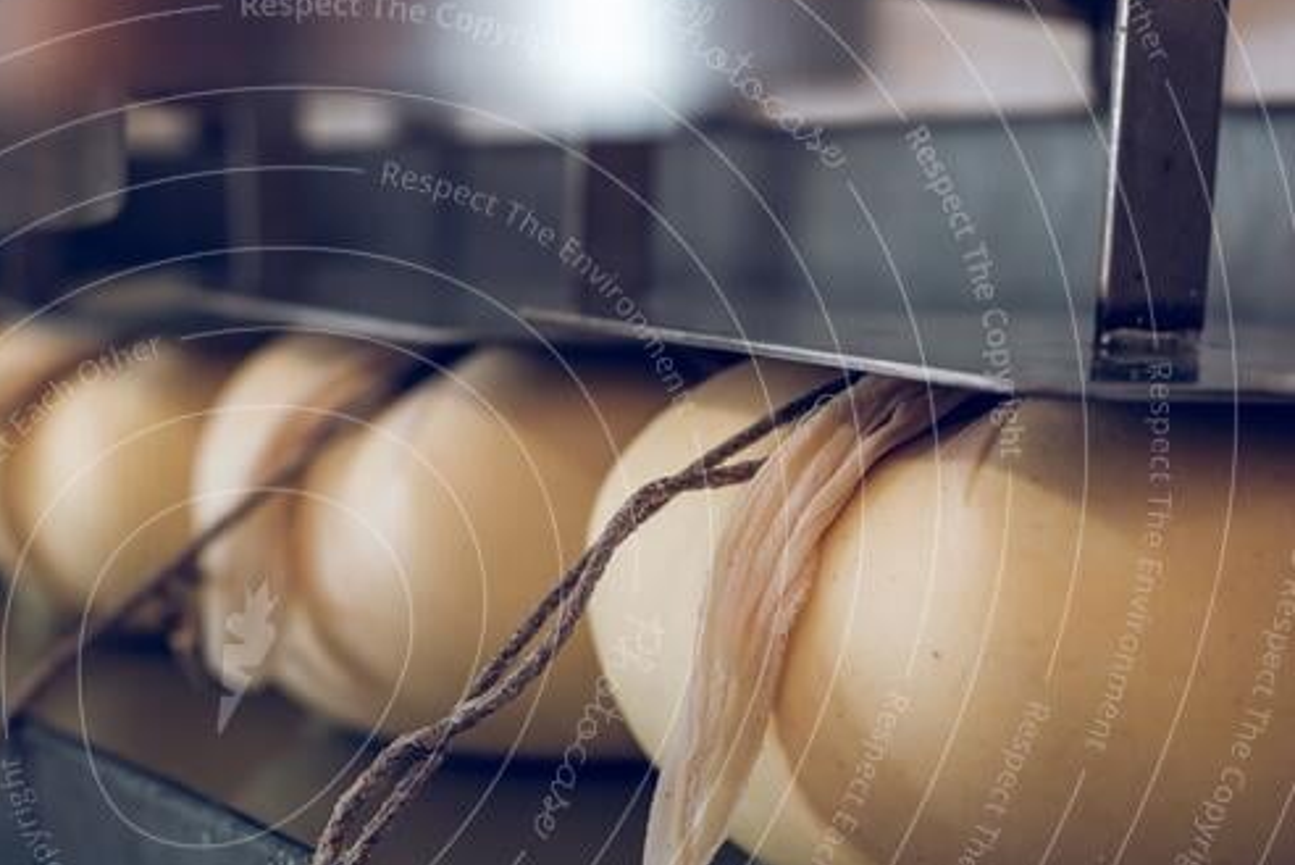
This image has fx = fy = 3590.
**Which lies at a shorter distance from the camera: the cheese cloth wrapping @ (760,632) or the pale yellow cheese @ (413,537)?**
The cheese cloth wrapping

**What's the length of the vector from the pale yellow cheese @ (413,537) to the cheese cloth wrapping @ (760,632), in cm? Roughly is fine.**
~16 cm

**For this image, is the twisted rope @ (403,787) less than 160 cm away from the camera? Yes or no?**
Yes

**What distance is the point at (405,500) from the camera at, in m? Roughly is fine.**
~0.94 m

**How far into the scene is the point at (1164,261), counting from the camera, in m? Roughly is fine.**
~0.80 m

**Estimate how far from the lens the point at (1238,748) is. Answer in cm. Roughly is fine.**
~77 cm

